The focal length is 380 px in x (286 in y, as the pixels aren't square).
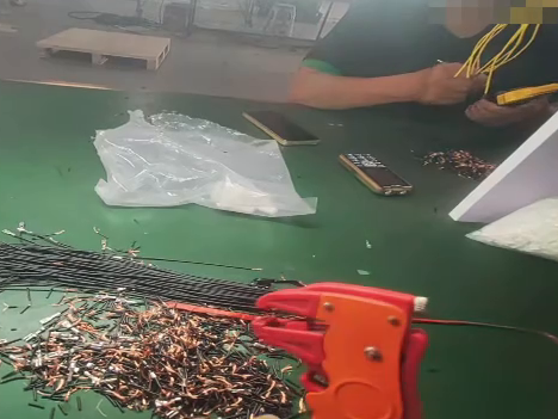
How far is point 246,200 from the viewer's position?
444 millimetres

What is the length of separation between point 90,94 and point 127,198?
46.1cm

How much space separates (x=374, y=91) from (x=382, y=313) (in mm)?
716

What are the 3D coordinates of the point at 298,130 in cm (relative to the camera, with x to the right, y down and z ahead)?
(2.8, -19.1, 74.1)

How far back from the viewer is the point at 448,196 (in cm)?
62.3

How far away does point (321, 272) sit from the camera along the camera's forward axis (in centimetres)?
39.3

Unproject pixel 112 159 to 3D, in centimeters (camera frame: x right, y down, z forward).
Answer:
(-19.8, -8.2, 42.9)

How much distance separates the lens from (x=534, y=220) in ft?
1.671

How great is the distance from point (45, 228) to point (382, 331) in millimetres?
331

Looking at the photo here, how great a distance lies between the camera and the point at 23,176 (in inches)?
16.35

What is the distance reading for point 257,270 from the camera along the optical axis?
36.7 cm

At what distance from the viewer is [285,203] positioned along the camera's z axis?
46.3 cm

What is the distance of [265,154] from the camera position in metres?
0.587

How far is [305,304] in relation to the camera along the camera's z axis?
0.178m

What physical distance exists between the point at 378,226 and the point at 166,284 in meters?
0.290

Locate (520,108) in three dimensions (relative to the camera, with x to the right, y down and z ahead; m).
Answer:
(0.398, -0.225, 0.795)
